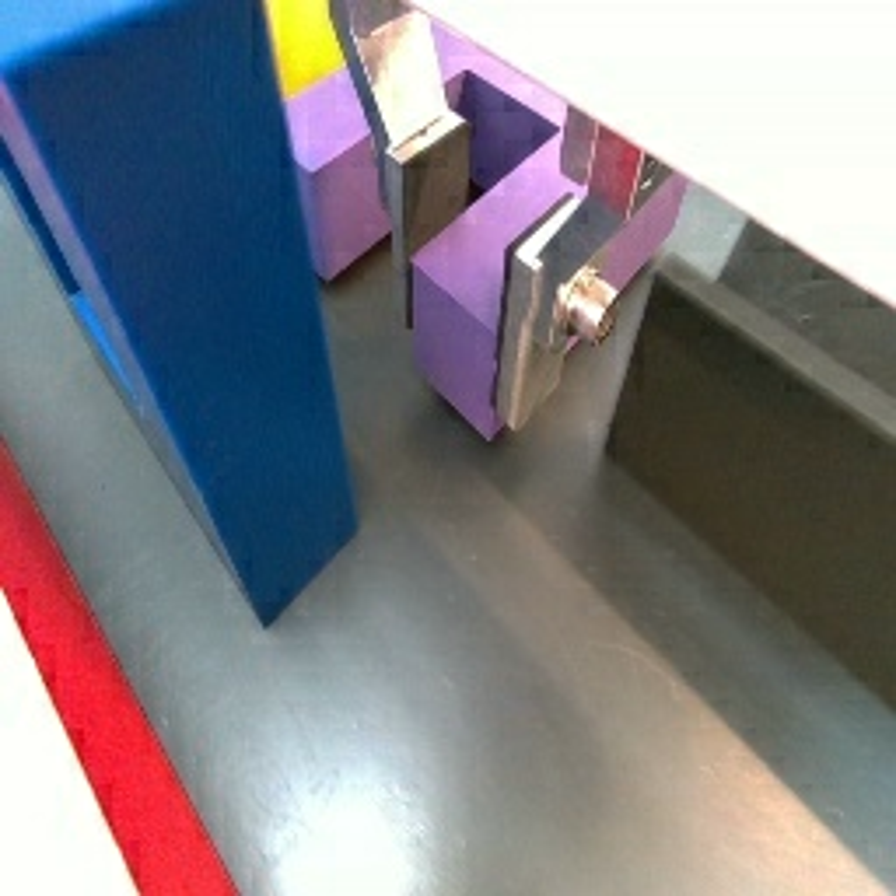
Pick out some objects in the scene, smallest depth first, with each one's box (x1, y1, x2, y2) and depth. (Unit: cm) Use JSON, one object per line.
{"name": "blue block", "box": [0, 0, 357, 623], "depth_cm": 6.6}
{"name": "yellow block", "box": [266, 0, 343, 98], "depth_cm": 23.6}

